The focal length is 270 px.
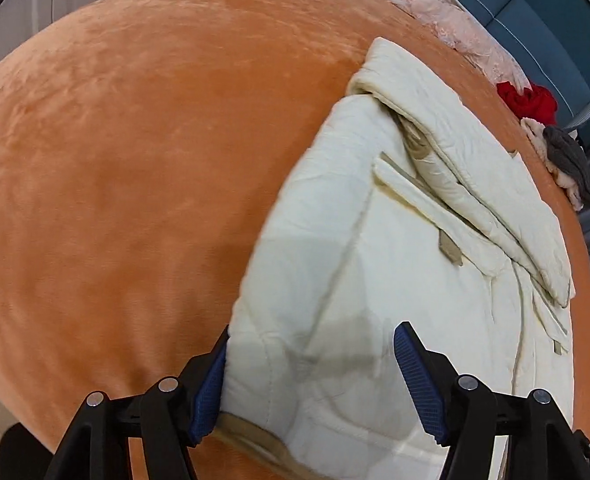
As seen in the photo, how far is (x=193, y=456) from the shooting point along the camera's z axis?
0.09 metres

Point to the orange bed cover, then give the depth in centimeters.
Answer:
(118, 162), 12.8 centimeters

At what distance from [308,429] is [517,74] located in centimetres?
162.8

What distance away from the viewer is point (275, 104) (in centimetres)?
19.9

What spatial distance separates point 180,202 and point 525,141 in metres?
1.12

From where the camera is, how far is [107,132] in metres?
0.13

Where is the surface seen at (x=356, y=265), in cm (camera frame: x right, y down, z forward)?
(3.1, 1.3, 13.8)

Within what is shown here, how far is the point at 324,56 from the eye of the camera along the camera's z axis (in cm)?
27.6

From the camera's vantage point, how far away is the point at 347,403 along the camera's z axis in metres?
0.10

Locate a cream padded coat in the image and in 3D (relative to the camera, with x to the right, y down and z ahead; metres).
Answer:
(384, 246), at (0.052, 0.003, 0.153)

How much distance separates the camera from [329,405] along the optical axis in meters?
0.10

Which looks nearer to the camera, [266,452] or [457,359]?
[266,452]

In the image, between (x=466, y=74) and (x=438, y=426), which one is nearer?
(x=438, y=426)

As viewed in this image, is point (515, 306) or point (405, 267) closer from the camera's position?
point (405, 267)

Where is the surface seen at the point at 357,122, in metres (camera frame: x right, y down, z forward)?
(0.045, -0.089, 0.191)

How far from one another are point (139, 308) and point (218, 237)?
0.05m

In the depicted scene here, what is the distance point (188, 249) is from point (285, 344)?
0.213ft

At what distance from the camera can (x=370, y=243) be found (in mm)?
149

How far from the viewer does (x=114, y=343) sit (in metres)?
0.09
